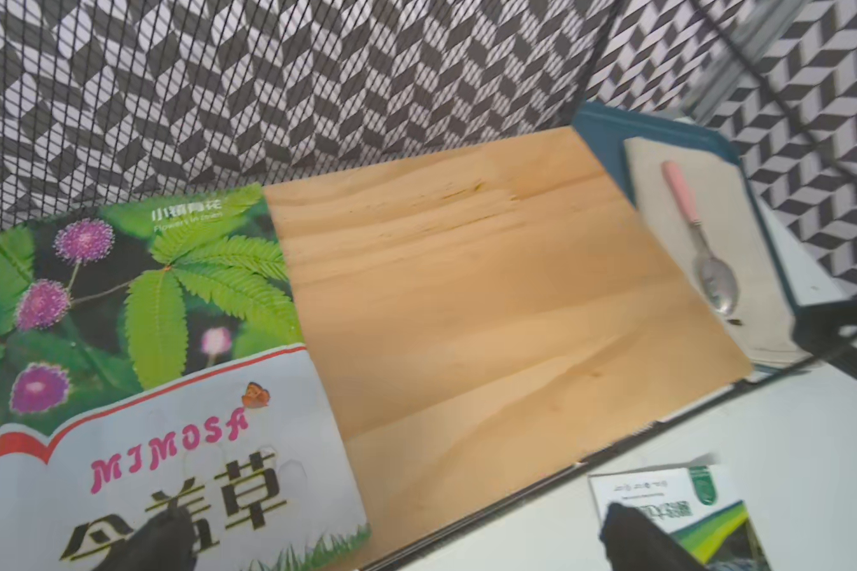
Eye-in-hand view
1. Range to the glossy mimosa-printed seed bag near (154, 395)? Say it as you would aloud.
Fourteen centimetres
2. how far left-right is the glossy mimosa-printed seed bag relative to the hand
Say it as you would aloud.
Left by seven centimetres
